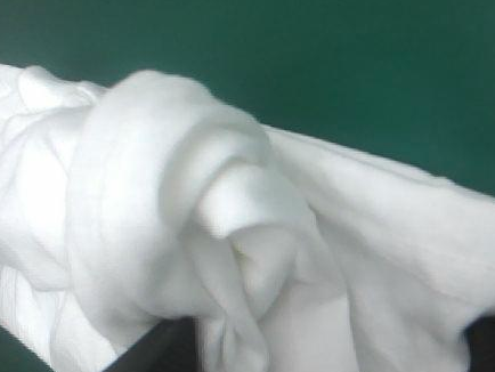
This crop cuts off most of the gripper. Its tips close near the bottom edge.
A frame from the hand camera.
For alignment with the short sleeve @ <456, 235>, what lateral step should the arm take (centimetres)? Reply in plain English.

For the fingers to line up with the short sleeve @ <456, 235>, the hand should shift 2.6 cm to the right.

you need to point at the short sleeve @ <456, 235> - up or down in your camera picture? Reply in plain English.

From the wrist cam's viewpoint, getting the tool on the short sleeve @ <456, 235> means going up.

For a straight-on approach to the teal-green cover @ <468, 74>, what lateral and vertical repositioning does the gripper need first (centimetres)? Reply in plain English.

Depth aside, aligning with the teal-green cover @ <468, 74> needs a move of 2.7 cm to the right and 5.9 cm up.

